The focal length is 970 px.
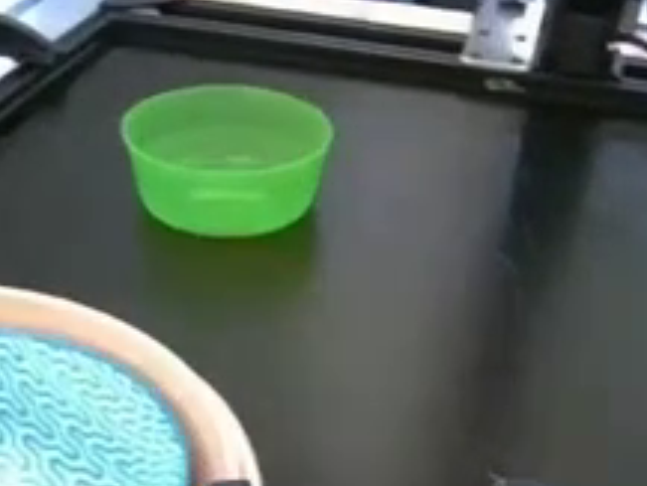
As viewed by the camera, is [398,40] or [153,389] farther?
[398,40]

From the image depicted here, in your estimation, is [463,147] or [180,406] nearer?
[180,406]

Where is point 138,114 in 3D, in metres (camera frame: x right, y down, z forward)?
(-0.111, -0.075, 0.585)

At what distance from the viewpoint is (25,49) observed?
28.36 inches

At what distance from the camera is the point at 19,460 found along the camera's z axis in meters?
0.26

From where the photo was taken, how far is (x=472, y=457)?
410 mm

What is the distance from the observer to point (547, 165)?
0.66m

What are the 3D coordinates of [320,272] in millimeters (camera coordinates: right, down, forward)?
(-2, 17, 527)

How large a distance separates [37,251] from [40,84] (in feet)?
0.72

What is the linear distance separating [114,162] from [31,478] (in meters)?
0.39

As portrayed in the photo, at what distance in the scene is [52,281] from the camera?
504mm

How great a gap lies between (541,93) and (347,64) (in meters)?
0.15

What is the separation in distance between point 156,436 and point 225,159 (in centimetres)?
36.5

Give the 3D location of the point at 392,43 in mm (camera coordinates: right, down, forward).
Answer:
(55, -163, 829)

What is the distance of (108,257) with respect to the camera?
528mm

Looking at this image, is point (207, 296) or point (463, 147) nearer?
point (207, 296)

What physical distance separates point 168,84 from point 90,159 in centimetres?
13.7

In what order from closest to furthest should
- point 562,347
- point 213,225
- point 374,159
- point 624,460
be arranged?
point 624,460 → point 562,347 → point 213,225 → point 374,159

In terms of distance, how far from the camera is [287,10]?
2.841ft

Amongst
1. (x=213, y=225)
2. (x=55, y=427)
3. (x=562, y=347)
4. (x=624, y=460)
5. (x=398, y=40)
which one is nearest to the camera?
(x=55, y=427)

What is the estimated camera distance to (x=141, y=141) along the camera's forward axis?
1.899ft

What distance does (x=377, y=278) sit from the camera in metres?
0.53

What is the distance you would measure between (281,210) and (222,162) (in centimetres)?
7.3
